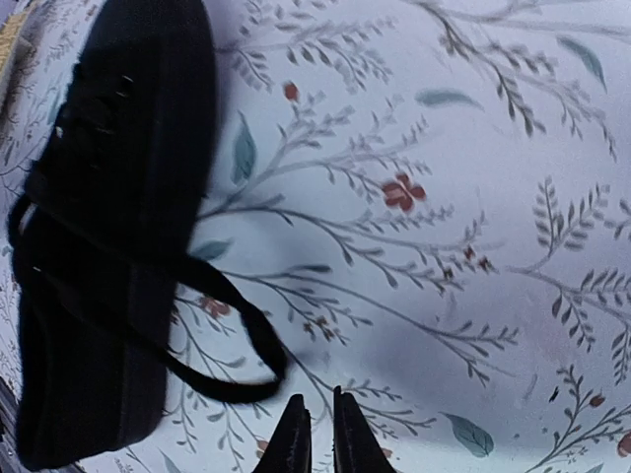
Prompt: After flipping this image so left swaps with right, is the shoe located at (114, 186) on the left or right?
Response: right

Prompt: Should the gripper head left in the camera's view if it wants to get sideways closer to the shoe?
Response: yes

